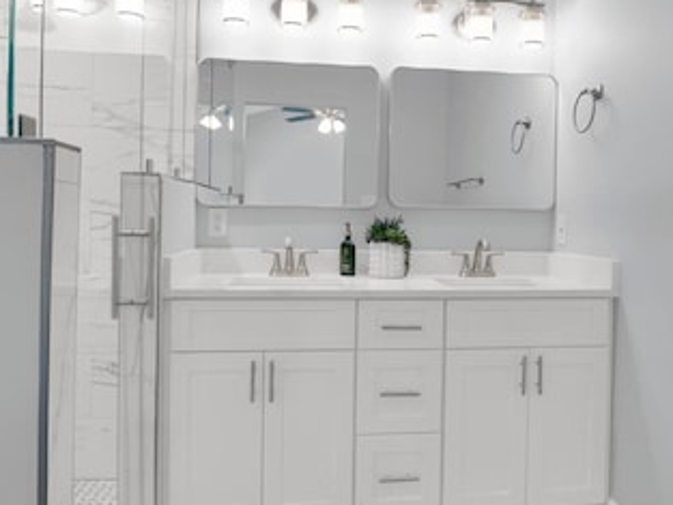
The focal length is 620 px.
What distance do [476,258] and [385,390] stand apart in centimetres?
79

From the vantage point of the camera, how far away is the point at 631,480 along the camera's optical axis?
2027 mm

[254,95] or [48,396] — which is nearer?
[48,396]

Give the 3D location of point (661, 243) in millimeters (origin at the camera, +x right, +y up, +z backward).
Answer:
(1010, 28, -1825)

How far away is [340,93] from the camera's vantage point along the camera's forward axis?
8.59 feet

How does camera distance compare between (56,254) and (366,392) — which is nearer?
(56,254)

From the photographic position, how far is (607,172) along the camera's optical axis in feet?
7.17

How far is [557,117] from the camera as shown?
2.64 meters

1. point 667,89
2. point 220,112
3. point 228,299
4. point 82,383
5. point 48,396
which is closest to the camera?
point 48,396

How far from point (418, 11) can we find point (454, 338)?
1411 millimetres

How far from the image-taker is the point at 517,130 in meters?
2.65

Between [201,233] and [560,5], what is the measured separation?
184 centimetres

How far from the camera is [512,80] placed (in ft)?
8.63

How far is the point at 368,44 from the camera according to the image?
262 centimetres

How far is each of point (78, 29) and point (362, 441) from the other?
1484 millimetres

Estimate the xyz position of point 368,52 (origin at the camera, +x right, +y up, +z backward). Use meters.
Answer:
(0.15, 0.86, -2.63)

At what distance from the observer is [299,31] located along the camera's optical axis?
2.60m

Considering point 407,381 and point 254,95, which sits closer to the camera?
point 407,381

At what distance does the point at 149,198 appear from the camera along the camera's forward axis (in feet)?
6.64

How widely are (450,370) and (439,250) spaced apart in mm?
698

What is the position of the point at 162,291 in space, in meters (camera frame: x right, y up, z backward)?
(-0.55, -0.12, -2.09)

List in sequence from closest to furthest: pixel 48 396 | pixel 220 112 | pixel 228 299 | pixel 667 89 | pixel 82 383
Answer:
pixel 48 396 → pixel 82 383 → pixel 667 89 → pixel 228 299 → pixel 220 112

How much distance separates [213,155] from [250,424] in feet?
3.60
